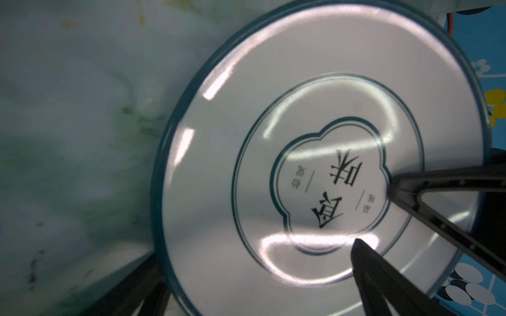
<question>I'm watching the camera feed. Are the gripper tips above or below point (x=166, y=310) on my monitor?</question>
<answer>above</answer>
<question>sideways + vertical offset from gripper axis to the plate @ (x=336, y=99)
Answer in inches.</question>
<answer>1.6 right / 2.6 up</answer>
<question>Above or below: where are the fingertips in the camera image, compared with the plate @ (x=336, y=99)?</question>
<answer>below</answer>
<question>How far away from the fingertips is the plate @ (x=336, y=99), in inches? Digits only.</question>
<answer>3.4</answer>
